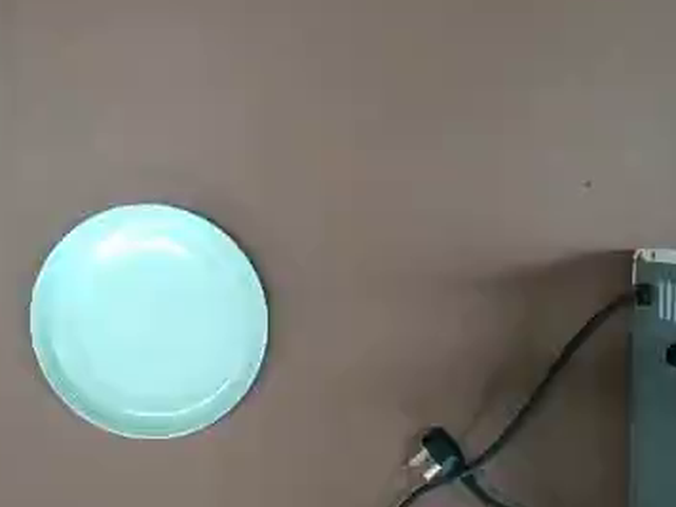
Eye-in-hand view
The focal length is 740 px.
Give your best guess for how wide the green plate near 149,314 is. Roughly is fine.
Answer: 186 mm
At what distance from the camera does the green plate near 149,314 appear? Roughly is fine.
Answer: 588 mm
